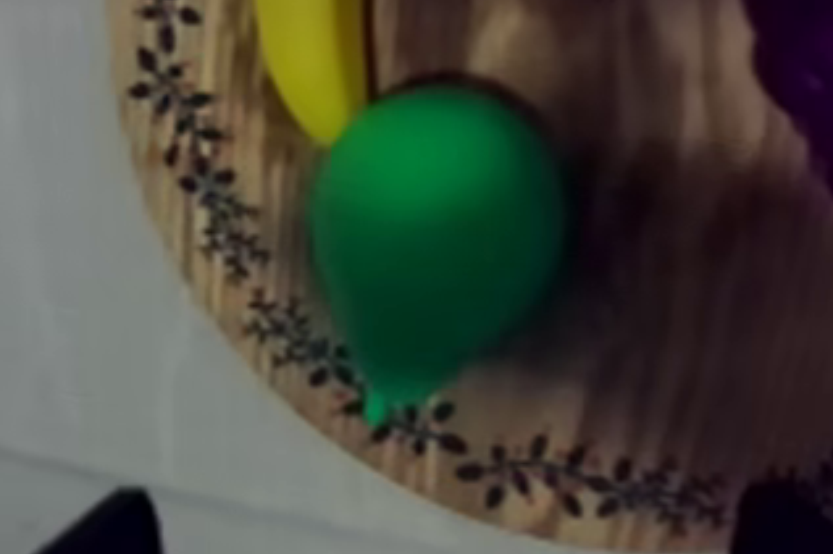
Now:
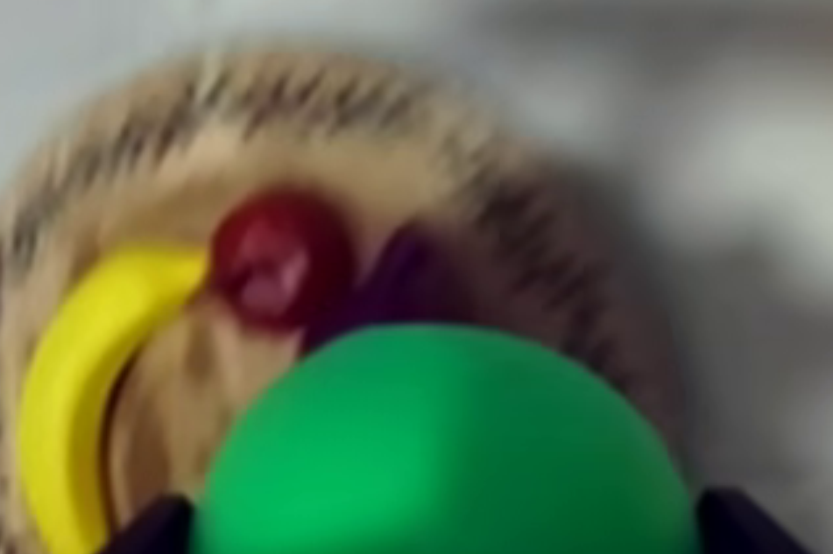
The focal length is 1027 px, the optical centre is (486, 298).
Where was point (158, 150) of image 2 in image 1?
out of view
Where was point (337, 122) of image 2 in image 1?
out of view
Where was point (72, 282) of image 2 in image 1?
out of view
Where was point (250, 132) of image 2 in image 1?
out of view
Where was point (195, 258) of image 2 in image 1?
out of view
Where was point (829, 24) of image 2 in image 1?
out of view
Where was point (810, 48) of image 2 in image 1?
out of view
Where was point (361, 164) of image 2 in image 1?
out of view
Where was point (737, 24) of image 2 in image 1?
out of view
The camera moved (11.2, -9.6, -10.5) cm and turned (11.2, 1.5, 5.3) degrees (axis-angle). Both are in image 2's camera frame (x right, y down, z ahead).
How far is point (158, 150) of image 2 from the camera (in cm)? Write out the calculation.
In image 1: out of view, so can't triangulate
Estimated depth ≈ 36.6 cm
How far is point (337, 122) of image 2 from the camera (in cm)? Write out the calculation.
In image 1: out of view, so can't triangulate
Estimated depth ≈ 34.6 cm
